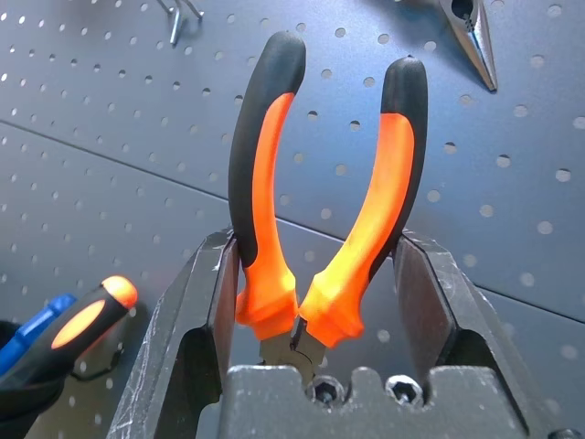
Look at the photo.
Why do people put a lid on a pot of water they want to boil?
The lid keeps heat in, so the water boils sooner.
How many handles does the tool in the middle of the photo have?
Two
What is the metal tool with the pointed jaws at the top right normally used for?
Gripping small things or wire
Say the depth of pixel <77, 287>. A rough figure will do.
approx. 10 inches
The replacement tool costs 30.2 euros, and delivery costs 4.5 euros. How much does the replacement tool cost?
The replacement tool costs 30.2 euros.
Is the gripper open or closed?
Open
